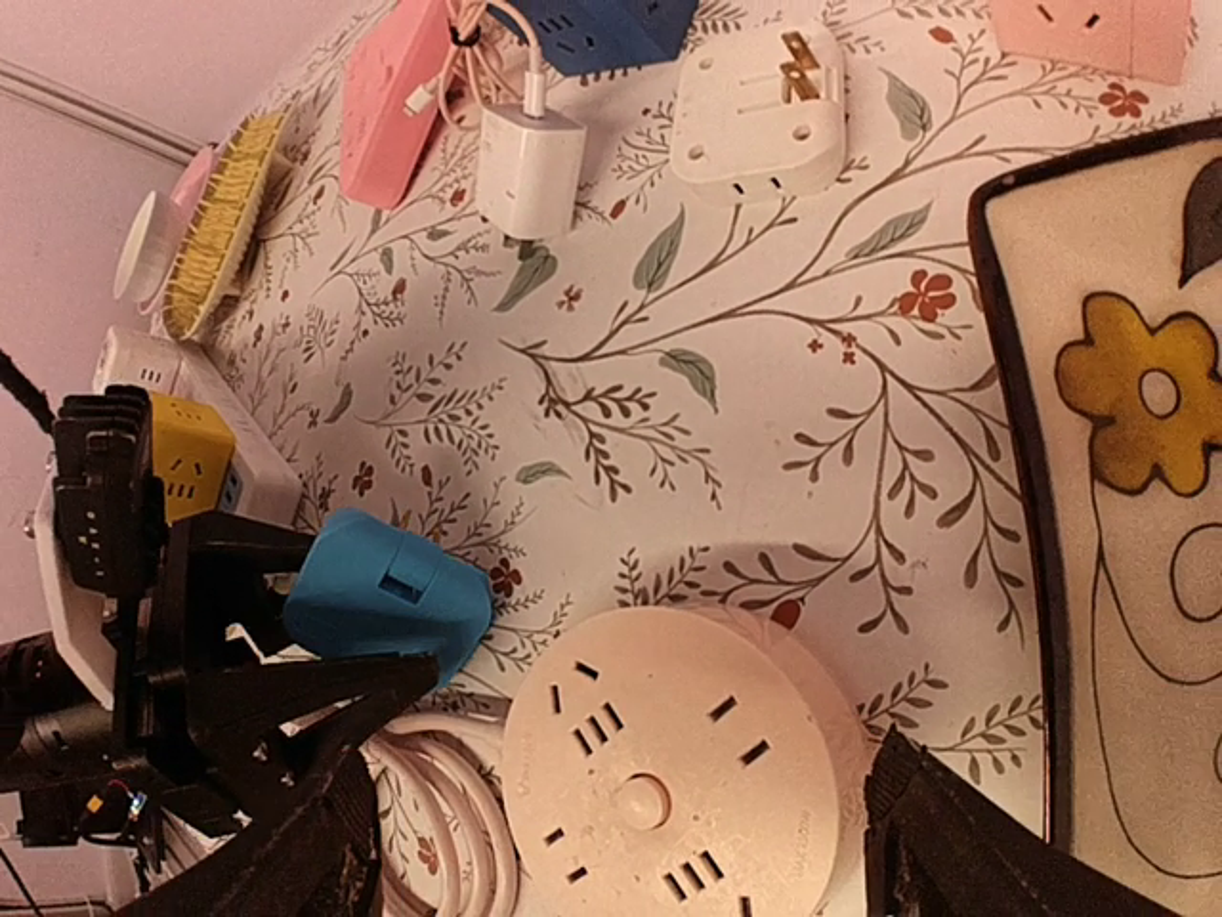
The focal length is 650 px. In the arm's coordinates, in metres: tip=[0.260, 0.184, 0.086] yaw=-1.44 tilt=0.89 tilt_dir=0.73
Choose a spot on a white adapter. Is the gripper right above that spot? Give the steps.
White adapter: pixel (760, 119)
Going straight down, the gripper lands at: (751, 735)
Gap right in the image ≈ 0.014 m
Gap up in the image ≈ 0.171 m
Image right, in the arm's axes = (cos(yaw), sin(yaw)) = (cos(-1.44), sin(-1.44)) = (0.130, -0.991)
Image up, in the arm's axes = (-sin(yaw), cos(yaw)) = (0.991, 0.130)
Move = gap right * image right + gap up * image up = 0.014 * (0.130, -0.991) + 0.171 * (0.991, 0.130) = (0.171, 0.008) m
New position = tip + move = (0.260, 0.184) + (0.171, 0.008) = (0.431, 0.192) m
Distance to move = sqrt(0.171^2 + 0.008^2) = 0.171 m
Lined up (within 0.02 m)? 0.171 >= 0.02, so no
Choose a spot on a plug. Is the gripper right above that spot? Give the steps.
Plug: pixel (527, 180)
Going straight down, the gripper lands at: (751, 735)
Gap right in the image ≈ -0.065 m
Gap up in the image ≈ 0.173 m
Image right, in the arm's axes = (cos(yaw), sin(yaw)) = (cos(-1.44), sin(-1.44)) = (0.130, -0.991)
Image up, in the arm's axes = (-sin(yaw), cos(yaw)) = (0.991, 0.130)
Move = gap right * image right + gap up * image up = -0.065 * (0.130, -0.991) + 0.173 * (0.991, 0.130) = (0.163, 0.087) m
New position = tip + move = (0.260, 0.184) + (0.163, 0.087) = (0.423, 0.271) m
Distance to move = sqrt(0.163^2 + 0.087^2) = 0.185 m
Lined up (within 0.02 m)? 0.185 >= 0.02, so no
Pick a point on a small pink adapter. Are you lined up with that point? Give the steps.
Small pink adapter: pixel (401, 56)
Going straight down, the gripper lands at: (751, 735)
Gap right in the image ≈ -0.147 m
Gap up in the image ≈ 0.296 m
Image right, in the arm's axes = (cos(yaw), sin(yaw)) = (cos(-1.44), sin(-1.44)) = (0.130, -0.991)
Image up, in the arm's axes = (-sin(yaw), cos(yaw)) = (0.991, 0.130)
Move = gap right * image right + gap up * image up = -0.147 * (0.130, -0.991) + 0.296 * (0.991, 0.130) = (0.274, 0.184) m
New position = tip + move = (0.260, 0.184) + (0.274, 0.184) = (0.534, 0.368) m
Distance to move = sqrt(0.274^2 + 0.184^2) = 0.330 m
Lined up (within 0.02 m)? 0.330 >= 0.02, so no
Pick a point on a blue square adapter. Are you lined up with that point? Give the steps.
Blue square adapter: pixel (587, 37)
Going straight down, the gripper lands at: (751, 735)
Gap right in the image ≈ -0.044 m
Gap up in the image ≈ 0.243 m
Image right, in the arm's axes = (cos(yaw), sin(yaw)) = (cos(-1.44), sin(-1.44)) = (0.130, -0.991)
Image up, in the arm's axes = (-sin(yaw), cos(yaw)) = (0.991, 0.130)
Move = gap right * image right + gap up * image up = -0.044 * (0.130, -0.991) + 0.243 * (0.991, 0.130) = (0.235, 0.075) m
New position = tip + move = (0.260, 0.184) + (0.235, 0.075) = (0.495, 0.259) m
Distance to move = sqrt(0.235^2 + 0.075^2) = 0.247 m
Lined up (within 0.02 m)? 0.247 >= 0.02, so no
